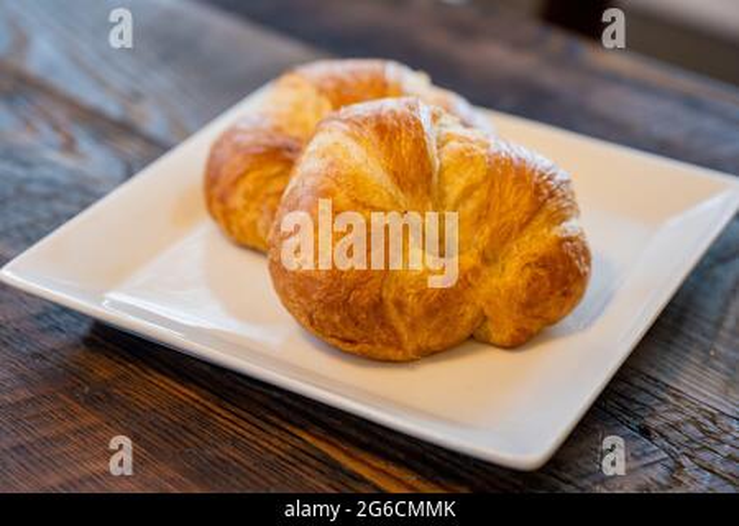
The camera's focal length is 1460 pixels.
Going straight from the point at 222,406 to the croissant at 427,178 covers 11.6 centimeters.
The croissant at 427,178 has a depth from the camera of 55.6 centimeters.
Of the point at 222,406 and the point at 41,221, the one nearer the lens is the point at 222,406.
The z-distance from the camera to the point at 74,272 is 59.5 centimeters.
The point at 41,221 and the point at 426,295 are 20.4 centimeters apart.
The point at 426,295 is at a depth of 54.9 centimeters.
